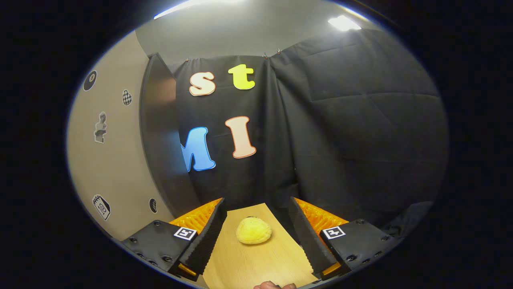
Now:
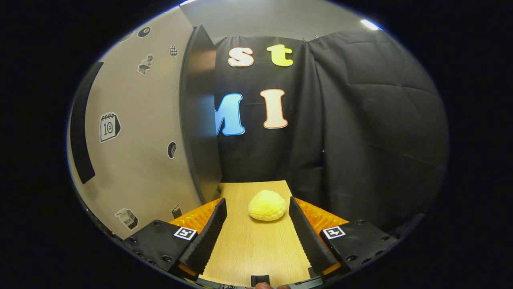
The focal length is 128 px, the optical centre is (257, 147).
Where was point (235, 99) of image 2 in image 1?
[200, 133]
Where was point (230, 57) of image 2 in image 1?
[191, 85]
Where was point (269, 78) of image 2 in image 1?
[233, 105]
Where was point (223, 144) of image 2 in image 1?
[197, 179]
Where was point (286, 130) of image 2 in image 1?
[255, 156]
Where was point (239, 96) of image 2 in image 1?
[204, 129]
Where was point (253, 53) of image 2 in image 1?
[215, 77]
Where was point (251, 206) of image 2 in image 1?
[238, 234]
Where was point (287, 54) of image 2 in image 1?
[248, 75]
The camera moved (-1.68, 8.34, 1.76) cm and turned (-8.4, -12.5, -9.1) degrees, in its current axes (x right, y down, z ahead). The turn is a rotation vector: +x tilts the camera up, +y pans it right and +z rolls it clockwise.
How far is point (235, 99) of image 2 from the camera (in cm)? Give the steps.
Same point in image 1: (200, 133)
Lens distortion: too large to triangulate
Depth ≈ 79.5 cm
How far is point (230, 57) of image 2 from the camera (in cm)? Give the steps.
Same point in image 1: (191, 85)
Lens distortion: too large to triangulate
Depth ≈ 70.8 cm
